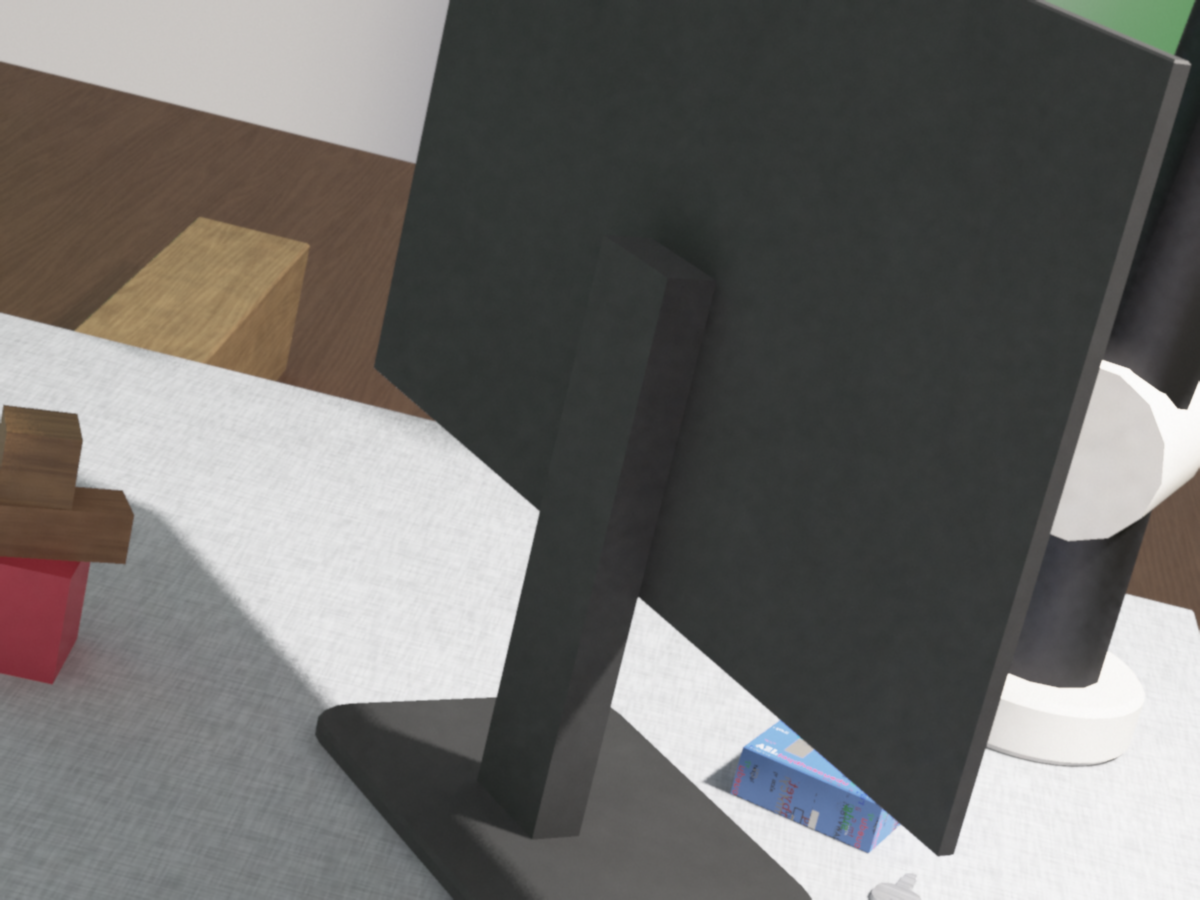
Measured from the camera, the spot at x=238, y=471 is 159.2 cm away.
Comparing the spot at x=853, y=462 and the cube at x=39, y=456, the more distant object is the cube at x=39, y=456.
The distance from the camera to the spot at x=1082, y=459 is 140.8 cm.
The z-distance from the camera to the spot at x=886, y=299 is 105.1 cm.
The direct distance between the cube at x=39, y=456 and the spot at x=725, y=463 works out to 33.6 cm.
